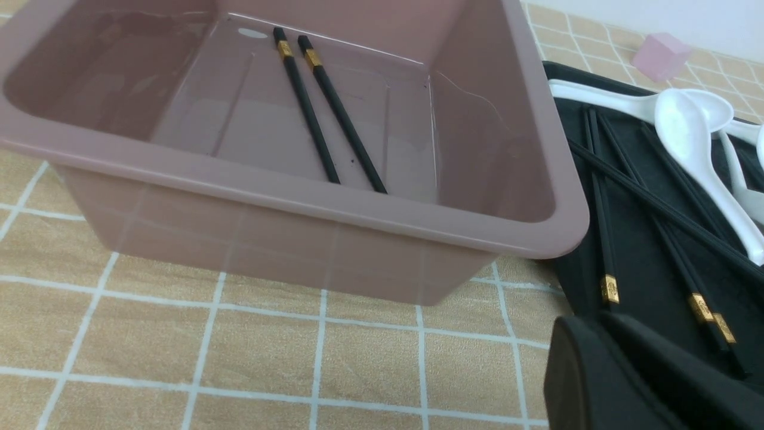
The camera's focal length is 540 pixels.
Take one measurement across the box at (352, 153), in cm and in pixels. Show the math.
Physical size ≈ 21.0 cm
Edges: (18, 153), (570, 153)
Apparent size = 570 − 18 = 552 px
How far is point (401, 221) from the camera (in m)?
0.181
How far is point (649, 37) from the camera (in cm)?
52.4
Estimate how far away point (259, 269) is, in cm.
24.5
